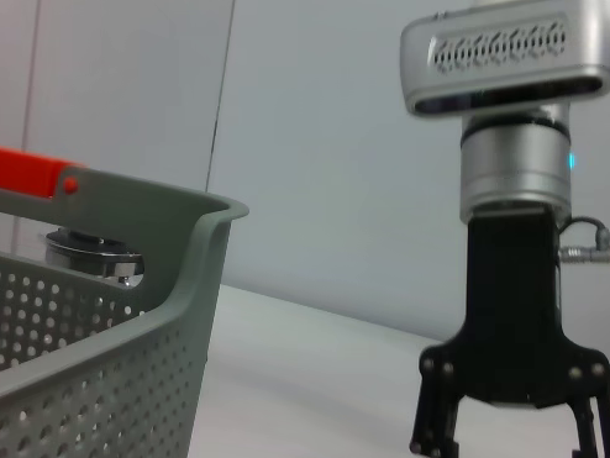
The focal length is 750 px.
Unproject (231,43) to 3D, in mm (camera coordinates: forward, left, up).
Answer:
(972, 96, 241)

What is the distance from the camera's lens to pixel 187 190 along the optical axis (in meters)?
0.409

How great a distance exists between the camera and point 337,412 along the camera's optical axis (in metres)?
0.645

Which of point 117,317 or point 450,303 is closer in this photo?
point 117,317

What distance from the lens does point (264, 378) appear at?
27.27 inches

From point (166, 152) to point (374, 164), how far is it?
254mm

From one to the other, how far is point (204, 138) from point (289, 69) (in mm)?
141

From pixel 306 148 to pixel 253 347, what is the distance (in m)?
0.295

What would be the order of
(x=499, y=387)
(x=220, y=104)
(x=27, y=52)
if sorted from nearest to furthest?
(x=499, y=387) → (x=27, y=52) → (x=220, y=104)

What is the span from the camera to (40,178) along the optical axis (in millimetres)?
443

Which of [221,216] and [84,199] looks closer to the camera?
[221,216]

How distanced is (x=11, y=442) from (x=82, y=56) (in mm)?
518

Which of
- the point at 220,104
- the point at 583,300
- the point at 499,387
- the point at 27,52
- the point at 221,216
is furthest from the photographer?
the point at 220,104

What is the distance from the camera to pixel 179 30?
849 mm

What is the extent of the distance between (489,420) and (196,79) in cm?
51.6

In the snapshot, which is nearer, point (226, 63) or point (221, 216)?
point (221, 216)

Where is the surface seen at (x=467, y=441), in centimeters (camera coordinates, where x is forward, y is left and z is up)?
(63.3, -13.4, -17.6)

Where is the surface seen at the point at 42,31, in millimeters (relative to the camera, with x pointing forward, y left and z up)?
(626, 219, 166)

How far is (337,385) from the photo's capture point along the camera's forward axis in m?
0.706

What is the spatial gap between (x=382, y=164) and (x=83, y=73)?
38.3 cm

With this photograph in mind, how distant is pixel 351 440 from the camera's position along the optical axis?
0.598 m

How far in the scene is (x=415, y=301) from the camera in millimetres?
924

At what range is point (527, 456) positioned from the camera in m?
0.626
